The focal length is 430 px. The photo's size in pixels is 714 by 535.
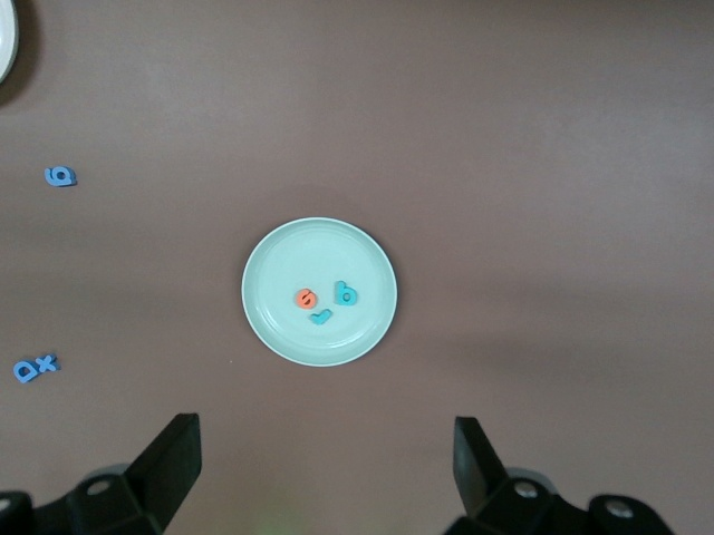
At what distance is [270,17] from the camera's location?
1.657 ft

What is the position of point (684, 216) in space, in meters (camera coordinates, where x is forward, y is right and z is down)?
(0.540, 0.410, -0.066)

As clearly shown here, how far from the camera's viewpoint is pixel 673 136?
0.52 m

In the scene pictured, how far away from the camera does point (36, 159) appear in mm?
552

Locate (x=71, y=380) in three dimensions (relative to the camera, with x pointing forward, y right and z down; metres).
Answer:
(0.622, -0.419, 0.162)

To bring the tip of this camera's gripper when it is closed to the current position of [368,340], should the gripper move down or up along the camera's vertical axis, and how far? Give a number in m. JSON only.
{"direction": "down", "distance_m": 0.035}

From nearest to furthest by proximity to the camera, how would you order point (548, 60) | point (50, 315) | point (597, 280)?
1. point (548, 60)
2. point (597, 280)
3. point (50, 315)

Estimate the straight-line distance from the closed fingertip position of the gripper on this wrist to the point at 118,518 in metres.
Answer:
0.08

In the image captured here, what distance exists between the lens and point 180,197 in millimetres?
557

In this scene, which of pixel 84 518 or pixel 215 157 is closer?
pixel 84 518

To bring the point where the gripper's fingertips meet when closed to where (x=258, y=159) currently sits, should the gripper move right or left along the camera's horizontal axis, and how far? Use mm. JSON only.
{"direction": "left", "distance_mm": 117}

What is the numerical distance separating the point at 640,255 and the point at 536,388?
0.730ft

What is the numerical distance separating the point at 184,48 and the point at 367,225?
1.010 feet

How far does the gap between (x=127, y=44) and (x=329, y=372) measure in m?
0.49

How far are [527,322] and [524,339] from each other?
0.94 inches

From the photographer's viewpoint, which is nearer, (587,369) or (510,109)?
(510,109)

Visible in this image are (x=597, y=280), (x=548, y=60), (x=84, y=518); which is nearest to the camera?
(x=84, y=518)

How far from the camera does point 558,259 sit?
55.7cm

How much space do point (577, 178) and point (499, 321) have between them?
206 millimetres

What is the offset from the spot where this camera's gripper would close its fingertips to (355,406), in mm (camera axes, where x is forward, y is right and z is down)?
(450, 4, 135)

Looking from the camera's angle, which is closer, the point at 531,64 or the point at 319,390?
the point at 531,64

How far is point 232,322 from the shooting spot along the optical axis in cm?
59.3

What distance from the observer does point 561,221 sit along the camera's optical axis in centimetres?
54.6

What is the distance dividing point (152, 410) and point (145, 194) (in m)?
0.31

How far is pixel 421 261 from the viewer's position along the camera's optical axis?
1.851ft

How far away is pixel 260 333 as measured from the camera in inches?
22.54

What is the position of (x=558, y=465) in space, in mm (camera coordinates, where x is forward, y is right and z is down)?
(623, 289, 286)
